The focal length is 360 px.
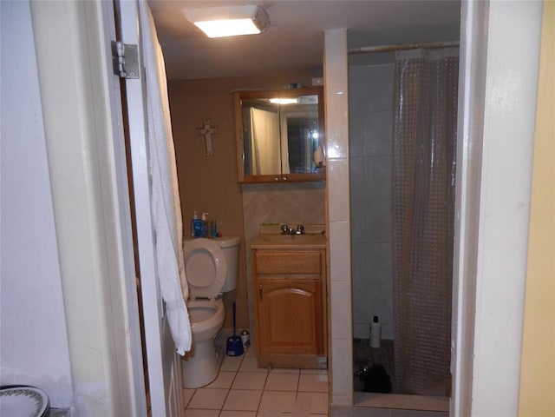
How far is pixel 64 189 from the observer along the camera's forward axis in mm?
691

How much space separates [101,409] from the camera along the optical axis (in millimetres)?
749

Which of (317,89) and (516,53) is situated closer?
(516,53)

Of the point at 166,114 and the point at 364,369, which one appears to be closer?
the point at 166,114

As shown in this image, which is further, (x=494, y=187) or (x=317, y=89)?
(x=317, y=89)

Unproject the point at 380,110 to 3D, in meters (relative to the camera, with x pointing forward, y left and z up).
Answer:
(2.42, -0.70, 0.66)

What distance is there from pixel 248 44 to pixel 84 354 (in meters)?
1.63

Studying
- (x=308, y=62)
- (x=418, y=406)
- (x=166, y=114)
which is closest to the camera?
(x=166, y=114)

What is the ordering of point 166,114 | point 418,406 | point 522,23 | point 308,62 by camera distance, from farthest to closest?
point 308,62 > point 418,406 > point 166,114 > point 522,23

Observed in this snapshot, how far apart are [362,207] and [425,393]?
1.19 metres

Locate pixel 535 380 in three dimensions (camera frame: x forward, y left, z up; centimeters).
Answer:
(68, -49, -33)

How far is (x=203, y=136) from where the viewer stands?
8.53ft

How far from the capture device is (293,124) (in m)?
2.50

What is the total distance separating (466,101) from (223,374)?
7.34 ft

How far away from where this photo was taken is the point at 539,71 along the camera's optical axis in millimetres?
620

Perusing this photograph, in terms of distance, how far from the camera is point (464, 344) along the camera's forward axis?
0.73 meters

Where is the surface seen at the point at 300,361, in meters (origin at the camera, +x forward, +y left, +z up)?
(2.37, -0.15, -1.02)

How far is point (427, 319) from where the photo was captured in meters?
1.97

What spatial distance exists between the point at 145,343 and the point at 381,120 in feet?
6.78

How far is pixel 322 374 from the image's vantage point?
90.7 inches

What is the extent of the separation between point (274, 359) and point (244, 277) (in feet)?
2.02

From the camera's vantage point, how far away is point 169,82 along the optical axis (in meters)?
2.55

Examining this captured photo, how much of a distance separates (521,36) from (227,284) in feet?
7.12
